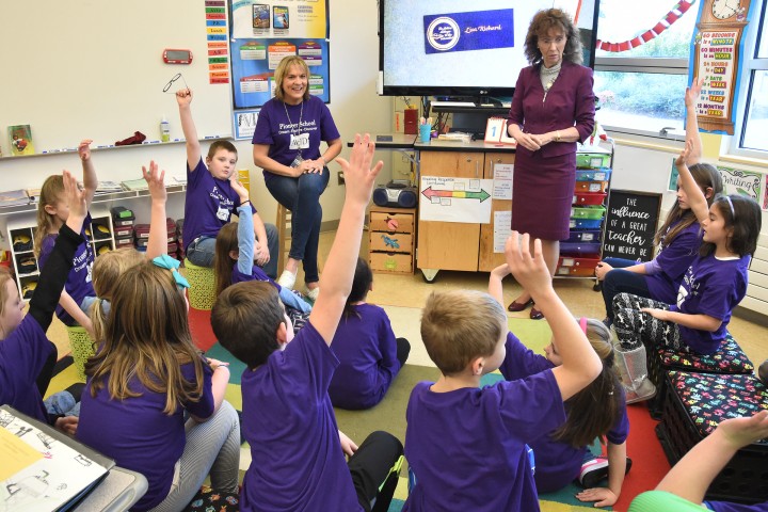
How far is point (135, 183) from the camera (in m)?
4.012
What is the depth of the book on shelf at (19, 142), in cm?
360.5
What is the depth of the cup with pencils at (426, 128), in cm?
392.2
